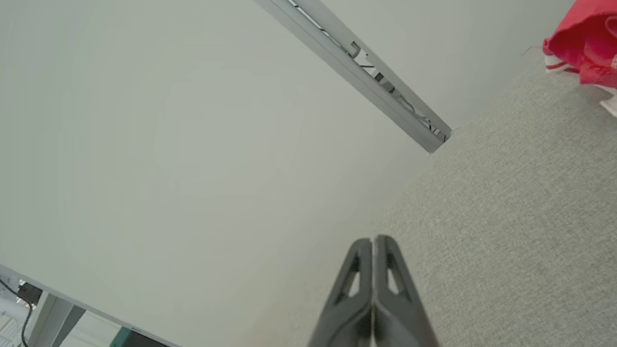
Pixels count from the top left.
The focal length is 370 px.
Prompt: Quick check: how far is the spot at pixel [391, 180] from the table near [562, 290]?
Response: Approximately 62.5cm.

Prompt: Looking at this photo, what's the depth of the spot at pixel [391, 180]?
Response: Approximately 79.7cm.

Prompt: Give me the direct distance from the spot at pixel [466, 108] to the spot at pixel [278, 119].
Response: Approximately 37.9cm.

